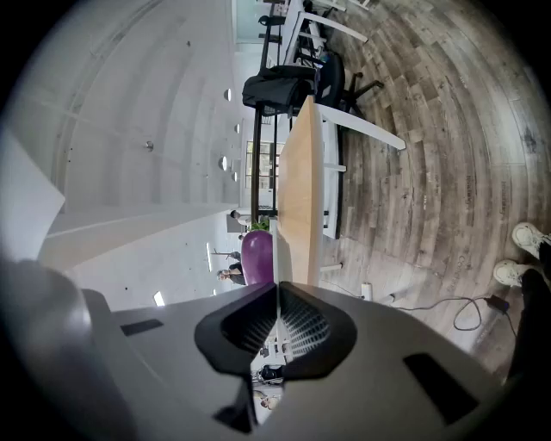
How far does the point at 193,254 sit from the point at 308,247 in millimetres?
5374

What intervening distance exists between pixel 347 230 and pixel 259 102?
1.558 metres

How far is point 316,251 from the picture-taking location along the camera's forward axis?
1.500ft

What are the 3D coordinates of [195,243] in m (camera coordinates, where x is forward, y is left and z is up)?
(4.728, 3.296, -0.976)

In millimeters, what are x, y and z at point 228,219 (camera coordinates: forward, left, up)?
(5450, 2115, 2)

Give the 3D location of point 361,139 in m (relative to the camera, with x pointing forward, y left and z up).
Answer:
(0.948, -0.757, 0.716)

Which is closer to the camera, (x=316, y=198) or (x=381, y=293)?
(x=316, y=198)

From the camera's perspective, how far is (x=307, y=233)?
0.474 metres

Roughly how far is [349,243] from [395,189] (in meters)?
0.664

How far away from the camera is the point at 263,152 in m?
7.998

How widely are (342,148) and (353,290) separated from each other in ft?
4.802

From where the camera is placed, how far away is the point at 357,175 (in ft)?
3.460

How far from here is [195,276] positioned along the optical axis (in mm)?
4373

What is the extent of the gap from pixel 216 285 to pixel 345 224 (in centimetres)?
681.3

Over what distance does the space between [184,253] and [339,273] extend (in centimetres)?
464.4

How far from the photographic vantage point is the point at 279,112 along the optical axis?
3.581ft

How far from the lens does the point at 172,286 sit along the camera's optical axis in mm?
2915

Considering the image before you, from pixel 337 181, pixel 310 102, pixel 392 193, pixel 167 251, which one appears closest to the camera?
pixel 310 102

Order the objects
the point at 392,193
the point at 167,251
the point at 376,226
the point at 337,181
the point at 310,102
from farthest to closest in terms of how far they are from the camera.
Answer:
1. the point at 167,251
2. the point at 337,181
3. the point at 376,226
4. the point at 392,193
5. the point at 310,102

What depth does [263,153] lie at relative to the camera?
26.399 feet

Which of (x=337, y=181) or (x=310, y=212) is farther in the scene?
(x=337, y=181)

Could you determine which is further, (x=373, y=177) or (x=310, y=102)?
(x=373, y=177)

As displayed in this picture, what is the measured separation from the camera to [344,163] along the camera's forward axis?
4.015 feet
